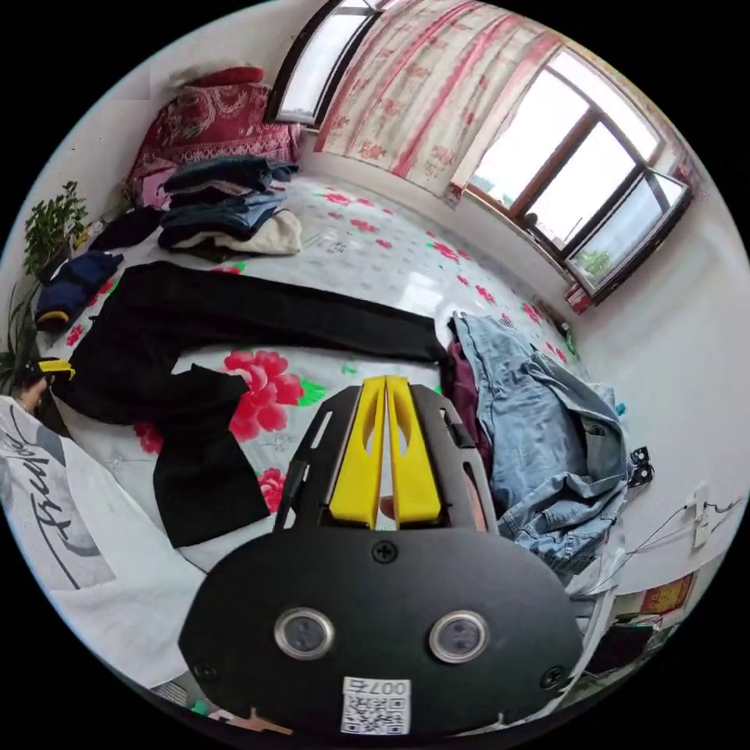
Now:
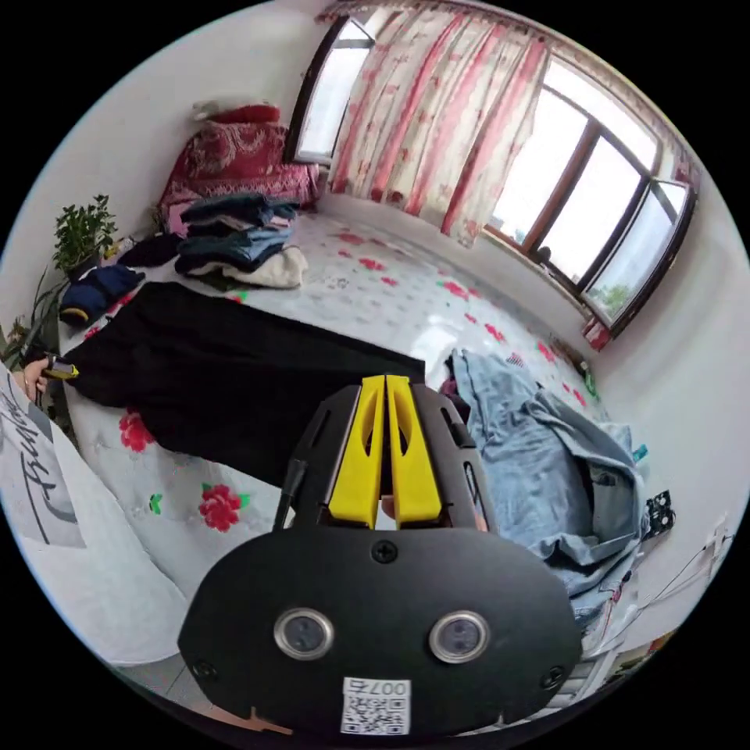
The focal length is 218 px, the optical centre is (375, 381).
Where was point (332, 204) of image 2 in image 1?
[314, 163]
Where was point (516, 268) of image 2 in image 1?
[502, 231]
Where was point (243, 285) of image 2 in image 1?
[238, 254]
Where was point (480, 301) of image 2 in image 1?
[469, 263]
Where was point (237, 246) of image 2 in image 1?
[233, 213]
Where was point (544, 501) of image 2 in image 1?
[546, 446]
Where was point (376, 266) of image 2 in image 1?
[369, 228]
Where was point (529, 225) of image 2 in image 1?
[518, 192]
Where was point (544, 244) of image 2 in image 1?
[531, 210]
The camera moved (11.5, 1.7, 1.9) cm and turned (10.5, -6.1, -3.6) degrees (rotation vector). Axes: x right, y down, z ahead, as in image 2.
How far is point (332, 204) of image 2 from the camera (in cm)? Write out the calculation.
Same point in image 1: (314, 163)
Lens distortion: too large to triangulate
Depth ≈ 144.8 cm
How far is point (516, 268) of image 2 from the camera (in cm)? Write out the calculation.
Same point in image 1: (502, 231)
Lens distortion: too large to triangulate
Depth ≈ 126.6 cm
